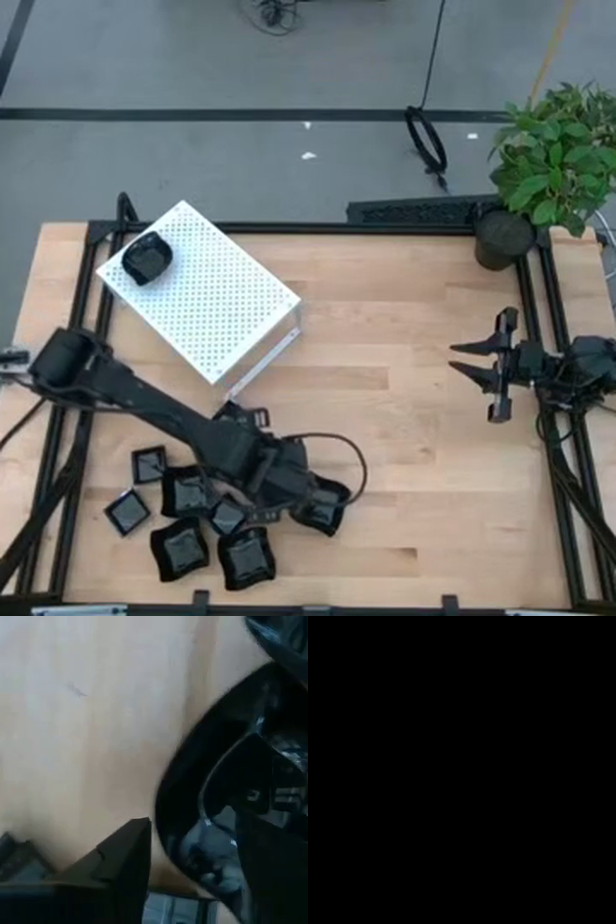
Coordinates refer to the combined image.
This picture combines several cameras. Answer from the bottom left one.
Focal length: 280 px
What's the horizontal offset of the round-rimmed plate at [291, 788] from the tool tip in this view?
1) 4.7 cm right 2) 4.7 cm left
1
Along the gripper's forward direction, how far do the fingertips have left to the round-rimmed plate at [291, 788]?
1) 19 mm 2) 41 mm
1
